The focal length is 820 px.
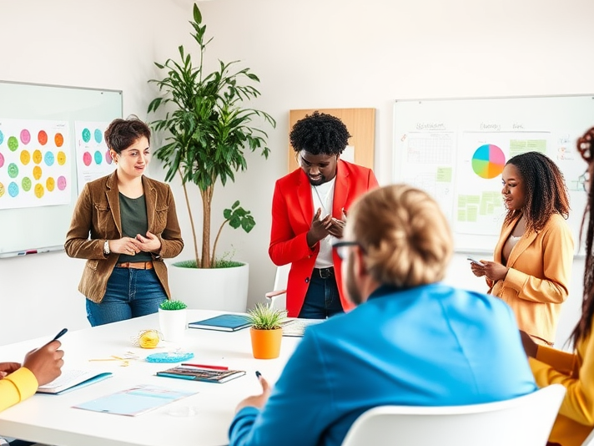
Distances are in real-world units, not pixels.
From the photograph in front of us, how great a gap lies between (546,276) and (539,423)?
189 centimetres

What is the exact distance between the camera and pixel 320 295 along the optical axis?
3.44 m

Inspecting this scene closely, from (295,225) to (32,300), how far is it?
84.0 inches

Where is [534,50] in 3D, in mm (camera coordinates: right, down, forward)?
(1512, -1097, 5357)

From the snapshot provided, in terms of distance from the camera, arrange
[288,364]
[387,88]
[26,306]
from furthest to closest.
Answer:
[387,88]
[26,306]
[288,364]

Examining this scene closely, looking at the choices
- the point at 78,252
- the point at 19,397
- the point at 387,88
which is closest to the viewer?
the point at 19,397

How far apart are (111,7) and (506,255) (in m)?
3.29

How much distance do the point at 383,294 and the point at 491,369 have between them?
226 millimetres

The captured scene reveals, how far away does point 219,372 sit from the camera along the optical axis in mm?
2190

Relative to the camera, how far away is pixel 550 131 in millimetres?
5338

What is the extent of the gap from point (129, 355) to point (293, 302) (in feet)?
3.79

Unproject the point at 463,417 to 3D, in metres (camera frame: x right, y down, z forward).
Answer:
(0.27, 0.31, 1.32)

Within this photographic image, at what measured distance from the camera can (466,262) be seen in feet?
18.5

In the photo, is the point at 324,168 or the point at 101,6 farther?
the point at 101,6

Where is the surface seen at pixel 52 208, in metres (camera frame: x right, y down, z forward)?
(-1.51, -0.09, 5.03)

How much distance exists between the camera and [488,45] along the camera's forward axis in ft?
18.0

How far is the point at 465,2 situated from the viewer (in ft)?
18.1

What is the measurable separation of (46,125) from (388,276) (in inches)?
157

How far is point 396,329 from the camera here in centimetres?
136

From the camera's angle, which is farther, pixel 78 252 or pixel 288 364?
pixel 78 252

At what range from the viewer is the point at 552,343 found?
3432 mm

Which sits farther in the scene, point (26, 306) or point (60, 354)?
point (26, 306)

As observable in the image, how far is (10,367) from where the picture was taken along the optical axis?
206cm
